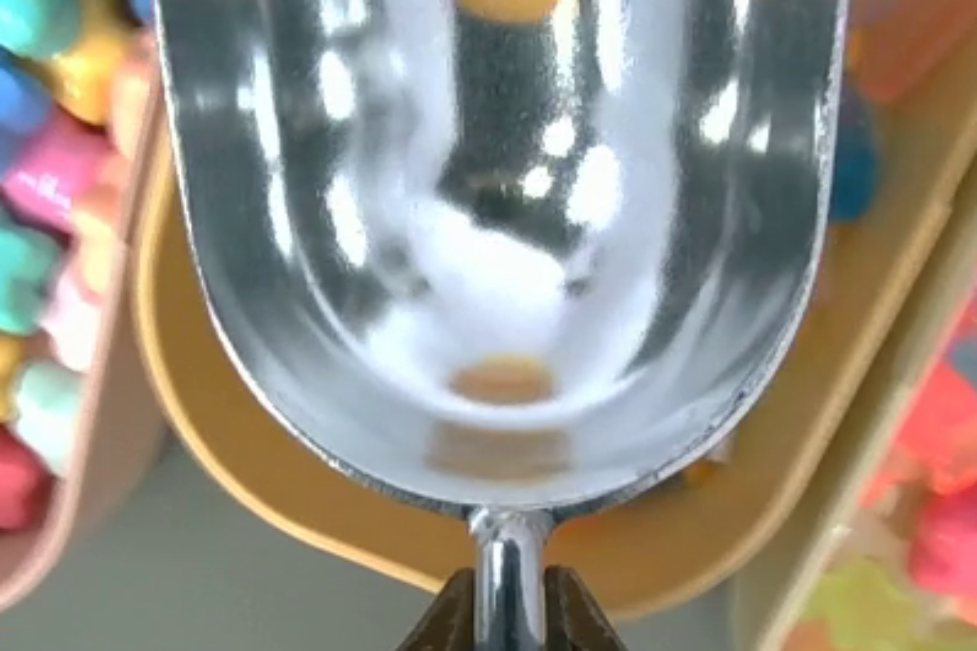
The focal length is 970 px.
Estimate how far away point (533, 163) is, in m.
0.097
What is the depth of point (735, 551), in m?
0.148
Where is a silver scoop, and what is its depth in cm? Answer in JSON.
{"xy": [506, 106], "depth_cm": 9.5}
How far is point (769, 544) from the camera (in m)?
0.162
